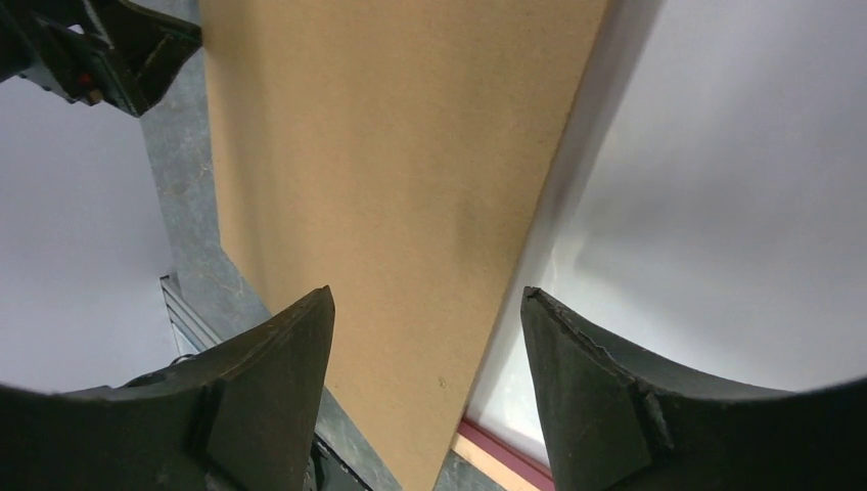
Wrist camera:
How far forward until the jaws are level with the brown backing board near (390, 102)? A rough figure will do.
9 cm
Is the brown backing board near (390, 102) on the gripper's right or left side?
left
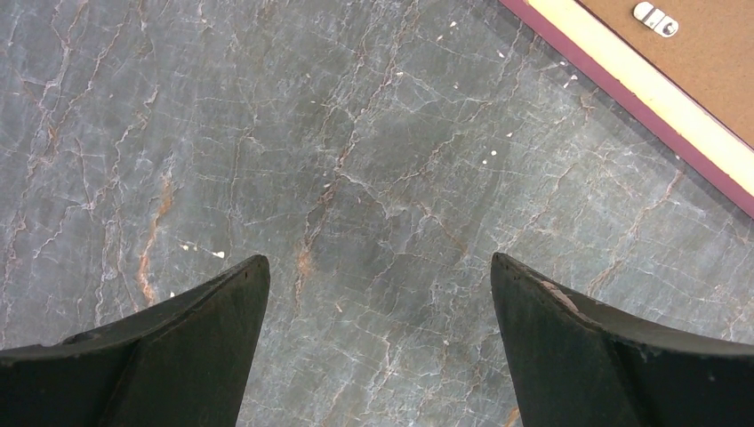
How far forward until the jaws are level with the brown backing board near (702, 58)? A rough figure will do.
11 cm
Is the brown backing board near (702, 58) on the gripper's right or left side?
right
